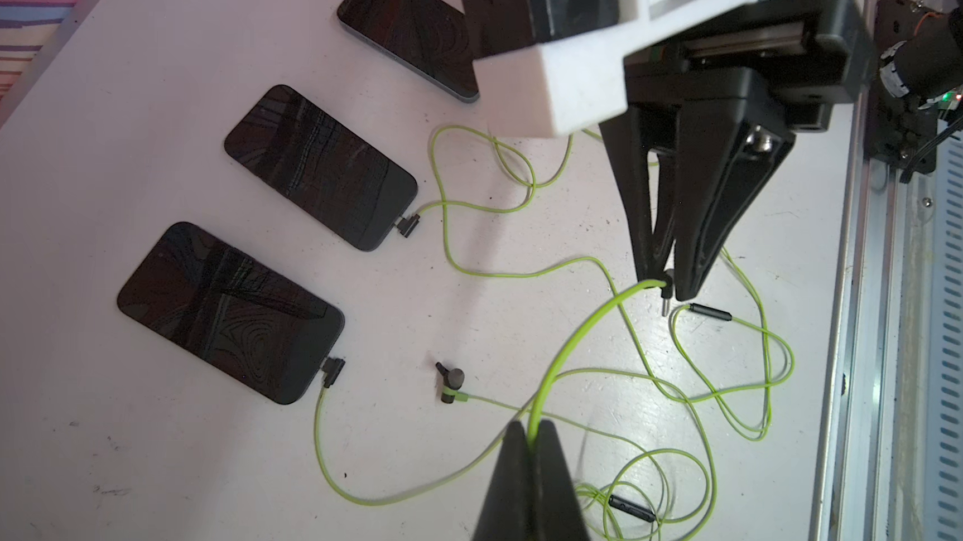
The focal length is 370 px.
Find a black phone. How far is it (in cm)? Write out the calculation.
Position in the image: (294, 147)
Edges: (248, 113), (395, 220)
Size in pixels = sqrt((395 - 248)^2 + (220 - 113)^2) = 182 px
Real size ≈ 14.9 cm
Depth = focal length * real size / size in pixels = 370 * 14.9 / 182 = 30.3 cm
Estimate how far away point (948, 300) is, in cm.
34.8
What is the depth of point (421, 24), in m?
0.347
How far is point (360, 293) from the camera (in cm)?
29.5
